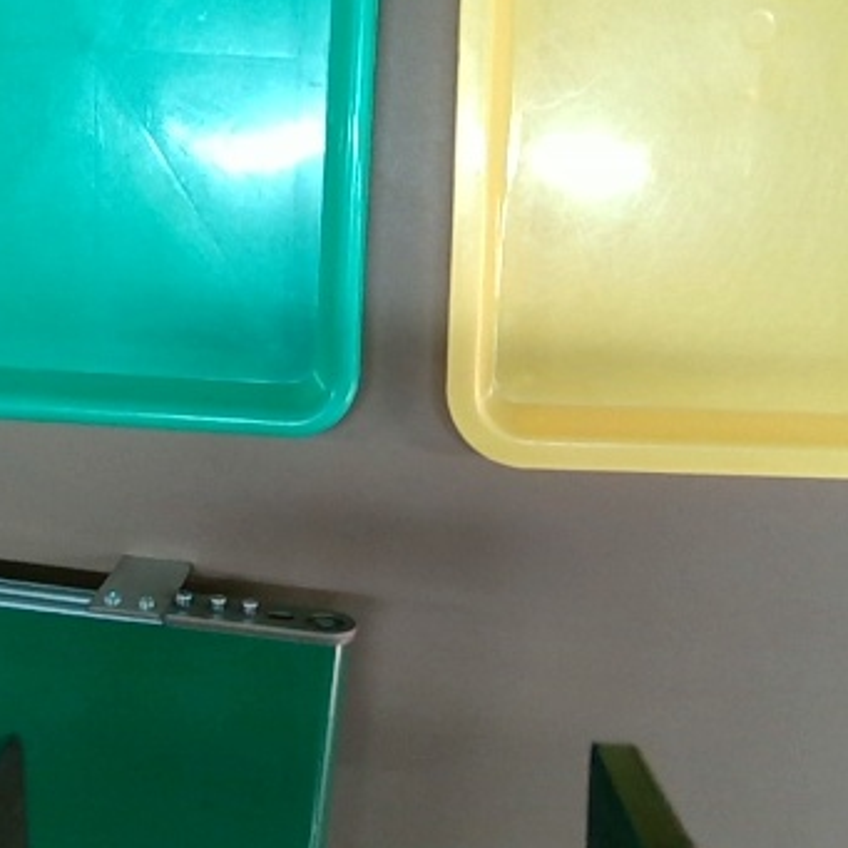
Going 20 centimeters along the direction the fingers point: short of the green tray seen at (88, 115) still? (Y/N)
Y.

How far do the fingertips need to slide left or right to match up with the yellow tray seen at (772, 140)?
190 millimeters right.

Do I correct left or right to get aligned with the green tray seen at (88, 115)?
Left.

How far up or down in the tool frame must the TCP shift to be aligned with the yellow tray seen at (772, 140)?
152 millimeters up.

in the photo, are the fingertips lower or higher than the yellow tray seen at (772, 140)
Lower.

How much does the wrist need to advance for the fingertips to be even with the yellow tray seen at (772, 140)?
Roughly 284 millimeters.

